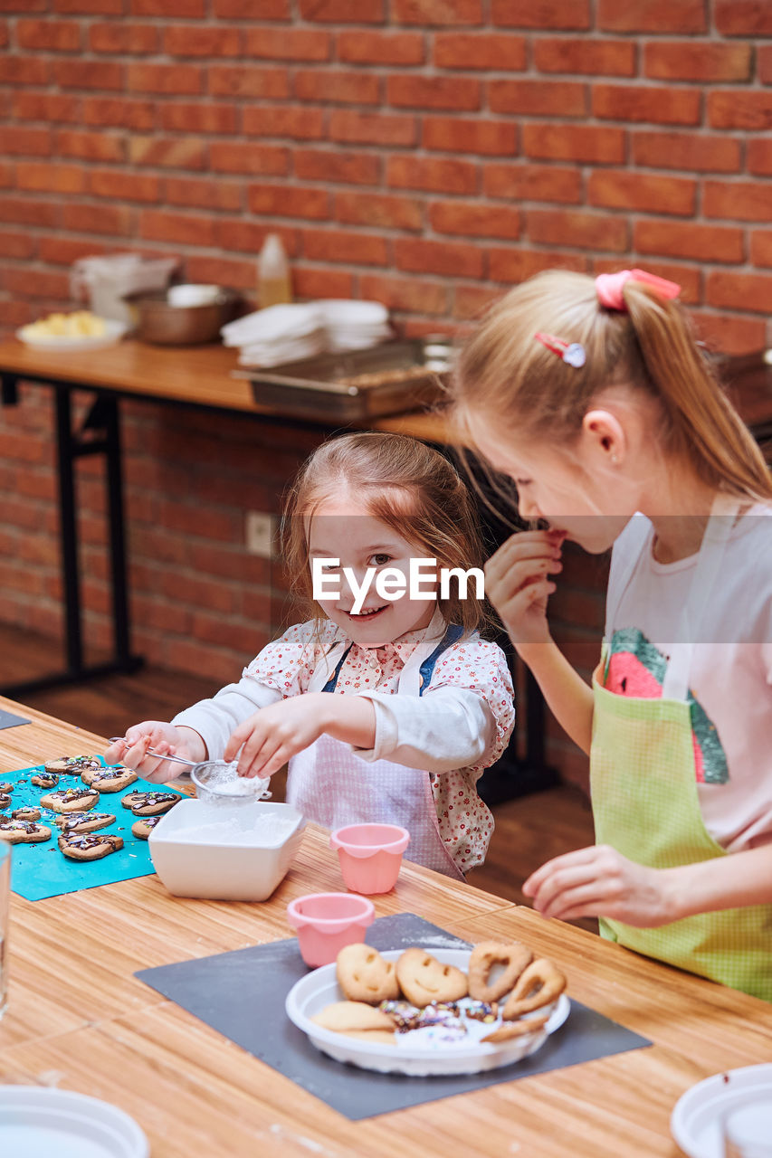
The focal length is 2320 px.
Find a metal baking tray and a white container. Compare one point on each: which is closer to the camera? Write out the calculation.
Metal baking tray: pixel (356, 380), depth ~ 404.8 cm
White container: pixel (225, 849), depth ~ 221.4 cm
Depths: 221.4 < 404.8
Closer to the camera: white container
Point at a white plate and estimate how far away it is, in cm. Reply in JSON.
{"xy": [405, 1055], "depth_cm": 189.0}
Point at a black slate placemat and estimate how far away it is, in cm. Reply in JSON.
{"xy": [341, 1086], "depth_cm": 188.1}
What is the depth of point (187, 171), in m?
5.292
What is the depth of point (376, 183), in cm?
479.7
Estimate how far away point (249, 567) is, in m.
5.186
